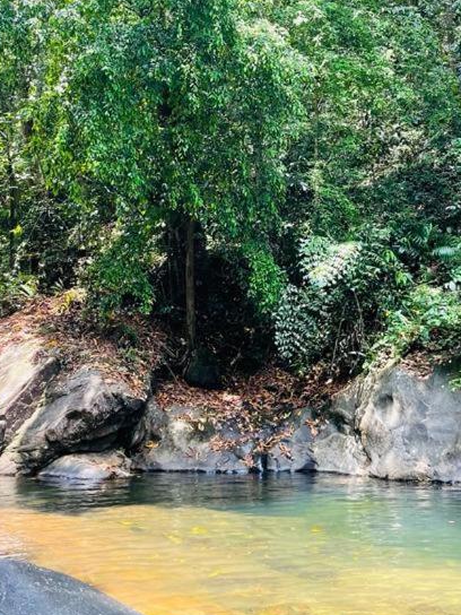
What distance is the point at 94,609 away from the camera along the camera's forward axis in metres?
3.91

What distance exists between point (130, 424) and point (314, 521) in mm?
5169

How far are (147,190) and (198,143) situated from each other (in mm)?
1073

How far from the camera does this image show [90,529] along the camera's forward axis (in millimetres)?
8172

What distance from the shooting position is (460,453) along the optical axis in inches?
425

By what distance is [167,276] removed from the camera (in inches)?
610

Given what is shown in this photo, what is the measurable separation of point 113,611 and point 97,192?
33.9ft

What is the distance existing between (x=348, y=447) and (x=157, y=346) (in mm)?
4235

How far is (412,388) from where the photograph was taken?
1139cm

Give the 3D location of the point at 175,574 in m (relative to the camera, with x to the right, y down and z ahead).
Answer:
(-0.40, 2.02, 6.43)

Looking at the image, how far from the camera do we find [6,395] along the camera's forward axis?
43.1ft

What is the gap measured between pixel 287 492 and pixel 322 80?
7.21m

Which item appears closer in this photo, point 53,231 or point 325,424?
point 325,424

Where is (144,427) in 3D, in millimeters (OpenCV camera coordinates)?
(-1344, 1875, 13195)

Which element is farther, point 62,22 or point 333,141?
point 333,141

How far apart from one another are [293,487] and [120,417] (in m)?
3.28

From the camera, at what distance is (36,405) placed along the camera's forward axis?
13.0 m

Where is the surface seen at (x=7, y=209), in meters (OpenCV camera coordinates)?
(-4.68, -2.09, 17.38)

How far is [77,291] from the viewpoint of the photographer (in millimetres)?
15401

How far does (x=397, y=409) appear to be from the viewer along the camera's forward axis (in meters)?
11.3

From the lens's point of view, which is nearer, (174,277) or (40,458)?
(40,458)

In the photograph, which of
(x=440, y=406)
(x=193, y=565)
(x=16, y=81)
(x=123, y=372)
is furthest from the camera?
(x=16, y=81)

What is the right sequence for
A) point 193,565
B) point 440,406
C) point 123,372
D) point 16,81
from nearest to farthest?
point 193,565
point 440,406
point 123,372
point 16,81
